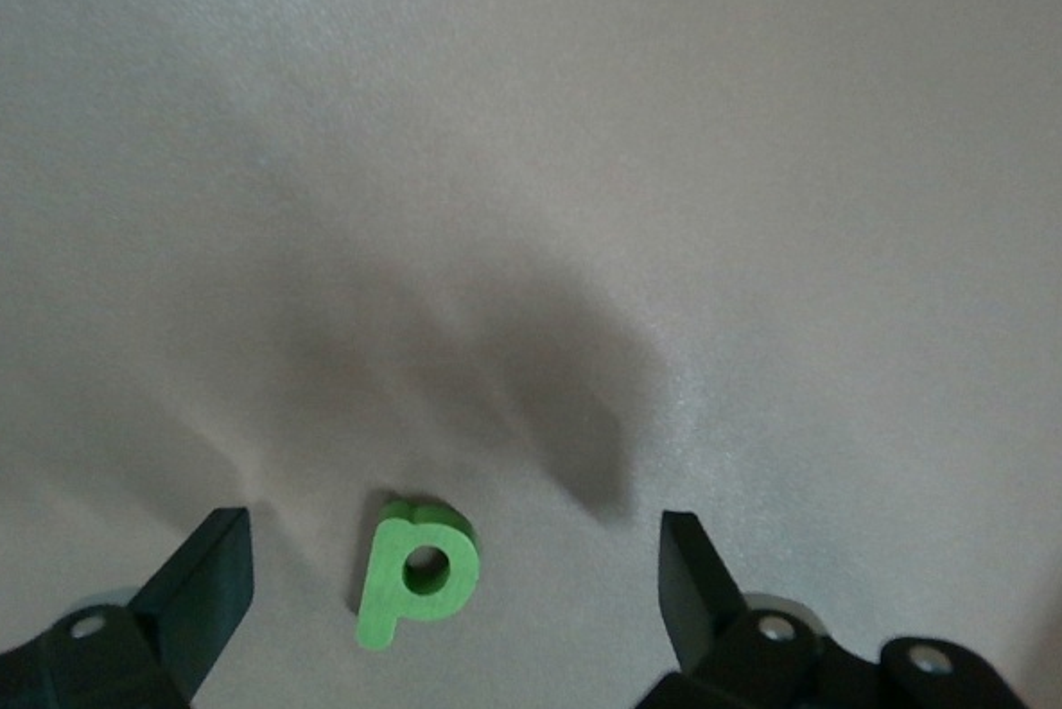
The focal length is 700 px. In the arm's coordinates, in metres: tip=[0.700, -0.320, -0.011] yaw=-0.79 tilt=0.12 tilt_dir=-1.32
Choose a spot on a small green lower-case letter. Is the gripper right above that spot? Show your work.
Small green lower-case letter: pixel (399, 589)
Going straight down, the gripper lands at: (455, 550)
Offset right in the image ≈ -0.013 m
Offset up in the image ≈ -0.003 m
Image right, in the arm's axes = (cos(yaw), sin(yaw)) = (cos(-0.79), sin(-0.79)) = (0.704, -0.710)
Image up, in the arm's axes = (-sin(yaw), cos(yaw)) = (0.710, 0.704)
Move = offset right × image right + offset up × image up = -0.013 × (0.704, -0.710) + (-0.003) × (0.710, 0.704) = (-0.011, 0.007) m
New position = tip + move = (0.700, -0.320) + (-0.011, 0.007) = (0.689, -0.313) m
Distance to move = √((-0.011)² + 0.007²) = 0.013 m
Lined up (within 0.02 m)? 0.013 < 0.02, so yes
